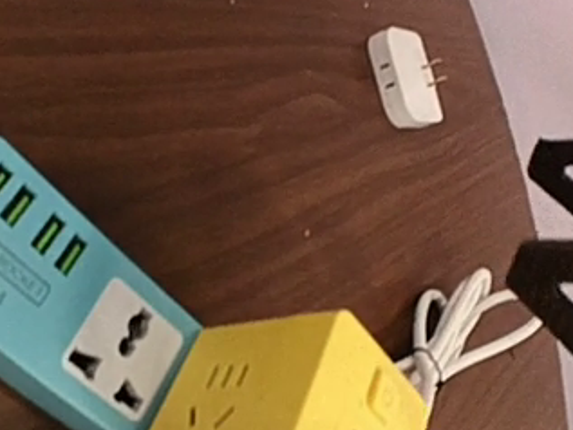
Is the surface at [196, 288] in front of the surface at [452, 149], as seen from the camera? (Y/N)
Y.
Distance of the surface at [373, 37] from the lens?
389 mm.
Guess how far the surface at [235, 149] is from the lens.
276 mm.
How far does the camera sit from the surface at [367, 176]?
355 mm.
farther from camera: the surface at [508, 2] or the surface at [290, 13]?
The surface at [508, 2].
Kindly provide the distance between the surface at [452, 149] and the surface at [196, 288].
282 mm.
Between the surface at [367, 176] and the surface at [290, 13], how far is it?
103 mm.
